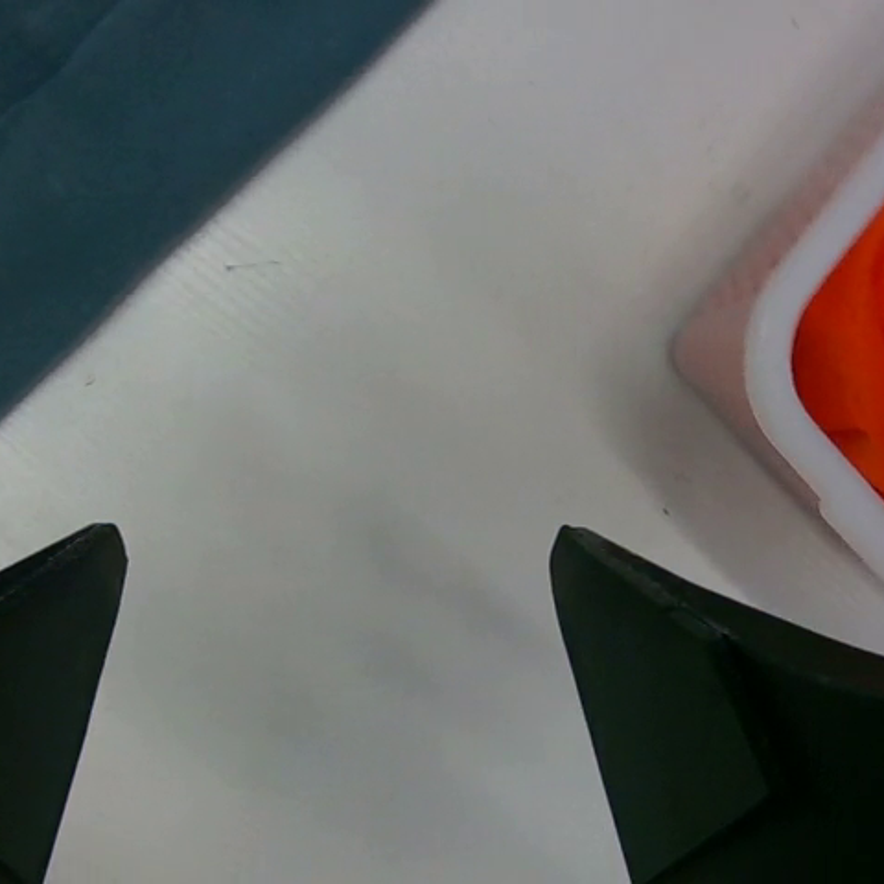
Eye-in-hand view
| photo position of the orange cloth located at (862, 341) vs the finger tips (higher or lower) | Higher |
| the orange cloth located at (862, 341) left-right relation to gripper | Right |
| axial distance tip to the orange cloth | 3.1 in |
